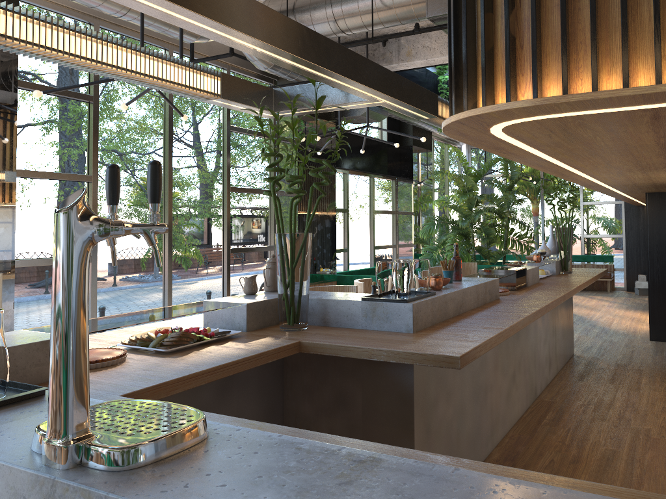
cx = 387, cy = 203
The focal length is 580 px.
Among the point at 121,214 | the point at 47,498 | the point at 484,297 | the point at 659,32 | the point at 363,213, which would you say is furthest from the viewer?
the point at 363,213

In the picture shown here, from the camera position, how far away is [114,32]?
619 centimetres

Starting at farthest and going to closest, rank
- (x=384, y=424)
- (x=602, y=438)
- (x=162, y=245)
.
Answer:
(x=162, y=245) > (x=602, y=438) > (x=384, y=424)

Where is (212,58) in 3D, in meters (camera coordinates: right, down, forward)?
(-1.86, -1.53, 6.12)

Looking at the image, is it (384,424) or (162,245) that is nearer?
(384,424)

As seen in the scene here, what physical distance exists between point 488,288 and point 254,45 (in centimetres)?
254

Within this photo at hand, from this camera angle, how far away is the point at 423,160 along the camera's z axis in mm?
12358

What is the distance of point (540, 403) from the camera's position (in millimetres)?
5174

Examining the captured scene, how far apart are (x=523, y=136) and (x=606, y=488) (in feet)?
6.10

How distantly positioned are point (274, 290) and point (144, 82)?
1.46m

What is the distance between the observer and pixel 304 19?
571cm

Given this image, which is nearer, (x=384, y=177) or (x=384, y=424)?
(x=384, y=424)

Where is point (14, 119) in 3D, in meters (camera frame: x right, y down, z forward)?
(-3.11, -0.70, 4.81)

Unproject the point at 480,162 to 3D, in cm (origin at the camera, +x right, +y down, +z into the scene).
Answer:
(250, -112, 1567)

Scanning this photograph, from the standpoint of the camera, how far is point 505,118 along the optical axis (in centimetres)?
232

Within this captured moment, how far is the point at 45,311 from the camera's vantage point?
17.8 feet

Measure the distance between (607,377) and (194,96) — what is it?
5.02 metres

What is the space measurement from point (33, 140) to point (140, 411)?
17.0 ft

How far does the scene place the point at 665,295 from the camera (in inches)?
307

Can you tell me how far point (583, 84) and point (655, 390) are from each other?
4.49 meters

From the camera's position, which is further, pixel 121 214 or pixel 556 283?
pixel 121 214

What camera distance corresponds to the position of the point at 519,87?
221 centimetres

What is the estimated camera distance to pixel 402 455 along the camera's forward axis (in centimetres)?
138
